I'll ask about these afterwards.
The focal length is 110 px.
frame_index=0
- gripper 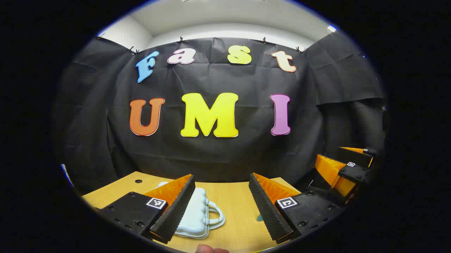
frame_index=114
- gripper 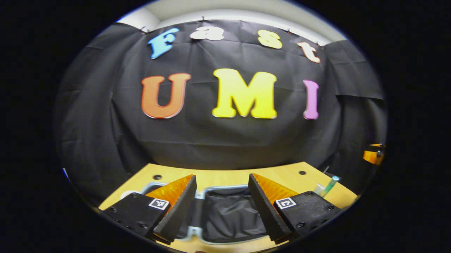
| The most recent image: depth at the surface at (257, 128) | 56.5cm. |
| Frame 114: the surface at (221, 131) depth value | 56.3cm. |
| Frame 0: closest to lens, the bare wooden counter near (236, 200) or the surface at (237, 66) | The bare wooden counter near (236, 200). |
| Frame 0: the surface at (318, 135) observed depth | 59.5cm. |
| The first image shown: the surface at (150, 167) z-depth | 60.1cm. |
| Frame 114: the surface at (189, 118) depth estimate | 55.2cm. |
